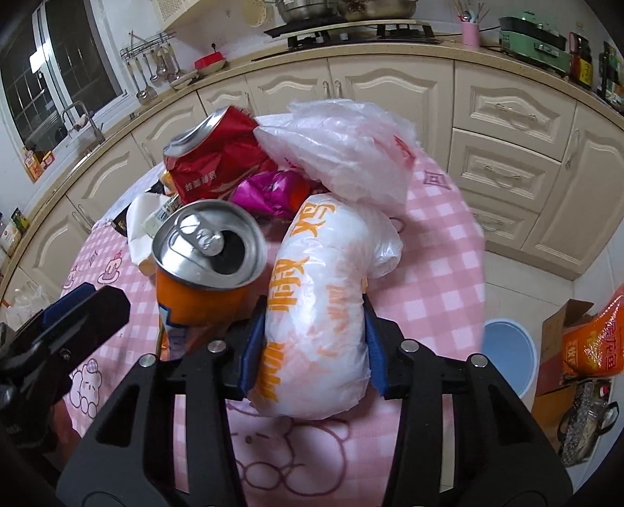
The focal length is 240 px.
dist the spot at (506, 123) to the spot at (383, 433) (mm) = 792
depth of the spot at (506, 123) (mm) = 475
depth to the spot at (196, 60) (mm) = 1350
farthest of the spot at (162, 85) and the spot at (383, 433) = spot at (162, 85)
